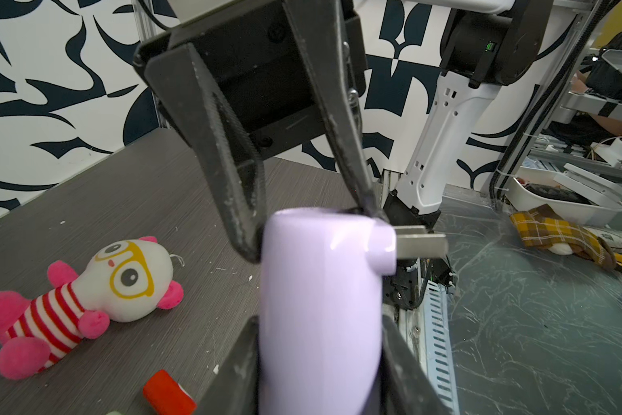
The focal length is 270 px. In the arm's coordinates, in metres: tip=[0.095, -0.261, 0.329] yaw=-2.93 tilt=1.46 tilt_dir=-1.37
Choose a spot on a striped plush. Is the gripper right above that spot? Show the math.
Striped plush: at (88, 302)
Where the gripper would land: (315, 332)
Gap right in the image ≈ -0.269 m
Gap up in the image ≈ 0.160 m
Image right, in the arm's axes = (cos(yaw), sin(yaw)) = (cos(-2.93), sin(-2.93)) = (-0.978, -0.210)
Image up, in the arm's axes = (-sin(yaw), cos(yaw)) = (0.210, -0.978)
Move = gap right · image right + gap up · image up = -0.269 · (-0.978, -0.210) + 0.160 · (0.210, -0.978) = (0.297, -0.100) m
Goal = tip + move = (0.095, -0.261) + (0.297, -0.100) = (0.392, -0.361) m
Length of the move = √(0.297² + (-0.100)²) = 0.313 m
Lined up (within 0.02 m)? 0.313 ≥ 0.02, so no
